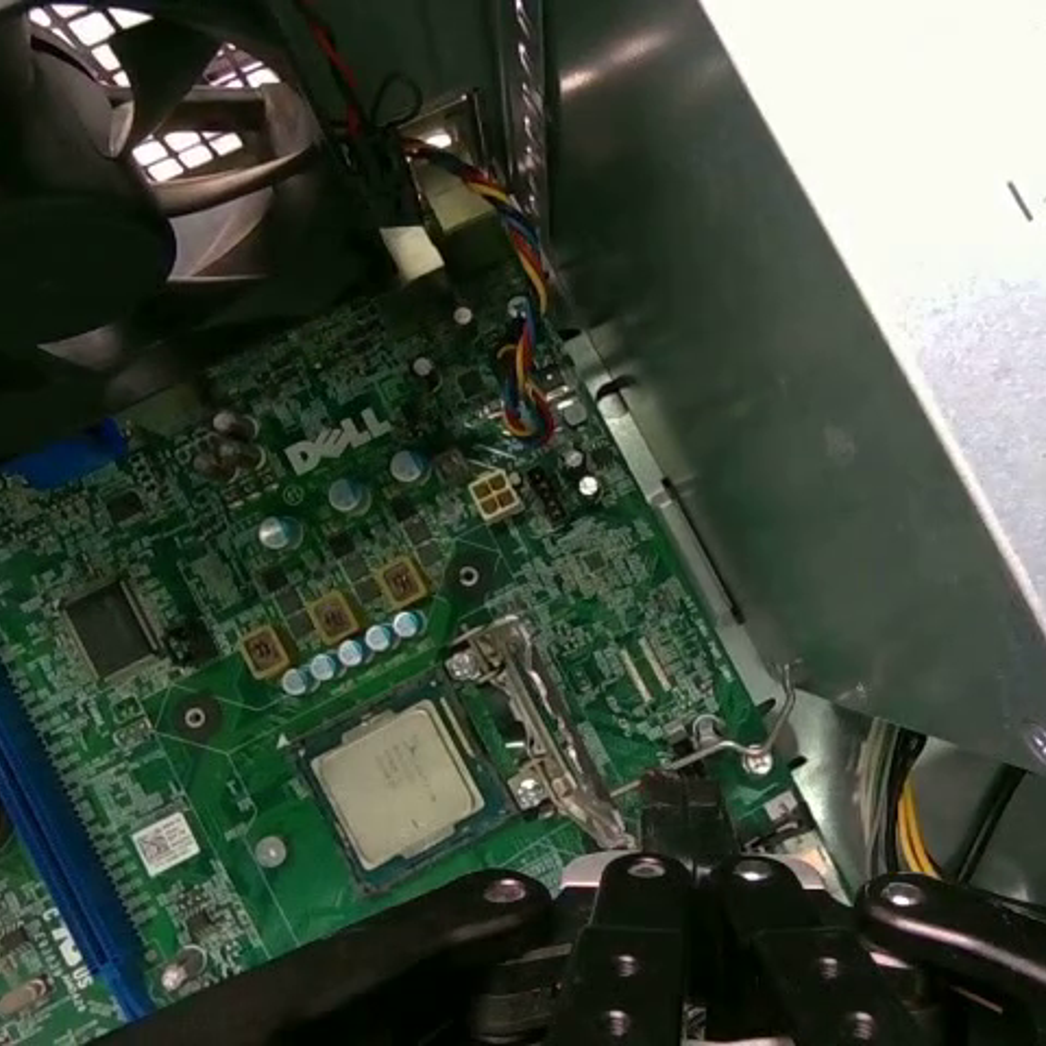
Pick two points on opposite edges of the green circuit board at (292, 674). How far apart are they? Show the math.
Physical span: about 15.9 cm
Opposite edges: (69, 792), (637, 492)
Apparent span = sqrt((637 - 69)^2 + (792 - 492)^2) = 642 px
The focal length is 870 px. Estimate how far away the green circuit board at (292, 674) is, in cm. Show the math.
Depth = focal length * physical span / apparent span = 870 * 15.9 / 642 = 21.5 cm
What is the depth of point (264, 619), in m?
0.216
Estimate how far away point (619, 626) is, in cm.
22.5
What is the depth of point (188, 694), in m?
0.213
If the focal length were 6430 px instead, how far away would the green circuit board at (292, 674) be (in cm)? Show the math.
Depth = focal length * physical span / apparent span = 6430 * 15.9 / 642 = 159.2 cm
